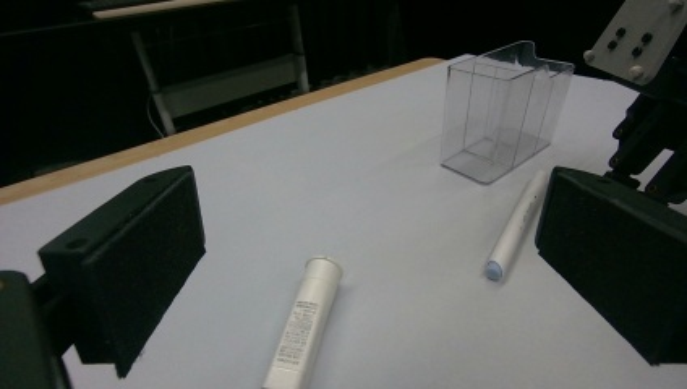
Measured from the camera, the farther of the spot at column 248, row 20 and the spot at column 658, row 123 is the spot at column 248, row 20.
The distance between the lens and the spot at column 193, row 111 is 176 centimetres.
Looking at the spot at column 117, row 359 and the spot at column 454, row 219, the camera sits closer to the spot at column 117, row 359.
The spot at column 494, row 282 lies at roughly 24 centimetres from the camera.
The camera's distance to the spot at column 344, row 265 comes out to 27 centimetres.
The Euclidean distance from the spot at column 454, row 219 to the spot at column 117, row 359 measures 28 centimetres.
